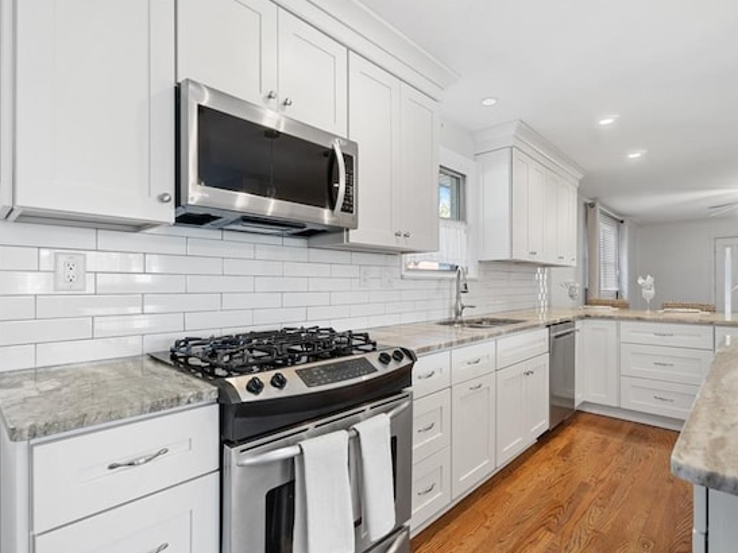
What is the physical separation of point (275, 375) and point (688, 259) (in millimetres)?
9311

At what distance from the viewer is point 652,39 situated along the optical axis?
2.11m

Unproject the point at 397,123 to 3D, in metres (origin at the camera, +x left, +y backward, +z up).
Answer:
(-0.15, -2.22, 0.82)

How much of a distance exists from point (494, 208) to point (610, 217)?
4691 mm

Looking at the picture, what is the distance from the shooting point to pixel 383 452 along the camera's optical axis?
4.70ft

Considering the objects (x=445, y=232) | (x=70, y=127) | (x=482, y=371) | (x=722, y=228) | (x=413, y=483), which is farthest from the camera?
(x=722, y=228)

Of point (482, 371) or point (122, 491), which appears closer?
point (122, 491)

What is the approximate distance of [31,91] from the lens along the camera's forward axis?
44.0 inches

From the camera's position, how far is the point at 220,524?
1144 millimetres

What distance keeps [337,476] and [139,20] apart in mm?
1527

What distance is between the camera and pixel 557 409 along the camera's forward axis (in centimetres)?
324

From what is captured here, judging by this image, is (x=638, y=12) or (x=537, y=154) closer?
(x=638, y=12)

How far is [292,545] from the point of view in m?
1.27

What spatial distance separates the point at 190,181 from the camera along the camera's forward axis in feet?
4.46

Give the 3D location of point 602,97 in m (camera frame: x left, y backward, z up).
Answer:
(-1.60, -2.79, 1.23)

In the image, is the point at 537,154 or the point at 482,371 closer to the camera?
the point at 482,371

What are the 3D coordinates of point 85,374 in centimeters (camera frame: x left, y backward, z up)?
(86, -129, -30)

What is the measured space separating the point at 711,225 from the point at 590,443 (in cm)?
700

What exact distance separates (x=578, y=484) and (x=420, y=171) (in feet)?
6.86

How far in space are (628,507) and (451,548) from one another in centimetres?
107

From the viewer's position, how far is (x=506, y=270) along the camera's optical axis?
396 cm

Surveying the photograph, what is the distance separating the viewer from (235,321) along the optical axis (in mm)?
1842

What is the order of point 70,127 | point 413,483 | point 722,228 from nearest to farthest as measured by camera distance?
1. point 70,127
2. point 413,483
3. point 722,228
